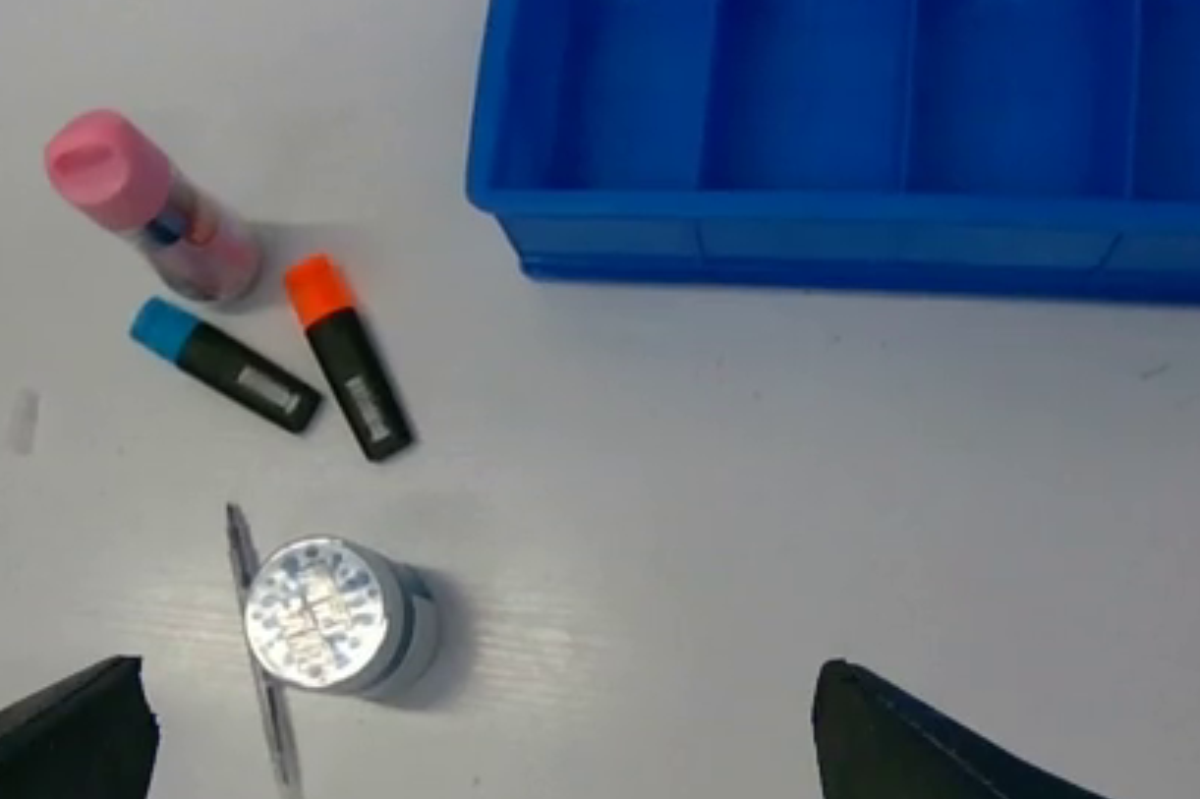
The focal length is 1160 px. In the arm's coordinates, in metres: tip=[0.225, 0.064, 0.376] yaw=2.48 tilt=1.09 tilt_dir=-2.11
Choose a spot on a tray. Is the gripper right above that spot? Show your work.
Tray: pixel (944, 240)
Where the gripper would land: (712, 751)
Error right in the picture ~ 0.102 m
Error up in the picture ~ 0.195 m
Picture right, in the arm's axes = (cos(yaw), sin(yaw)) = (cos(2.48), sin(2.48)) = (-0.789, 0.614)
Picture up, in the arm's axes = (-sin(yaw), cos(yaw)) = (-0.614, -0.789)
Move = error right * picture right + error up * picture up = 0.102 * (-0.789, 0.614) + 0.195 * (-0.614, -0.789) = (-0.200, -0.091) m
Target = tip + move = (0.225, 0.064) + (-0.200, -0.091) = (0.025, -0.027) m
Length of the move = sqrt((-0.200)**2 + (-0.091)**2) = 0.220 m
Lined up (within 0.02 m)? 0.220 >= 0.02, so no
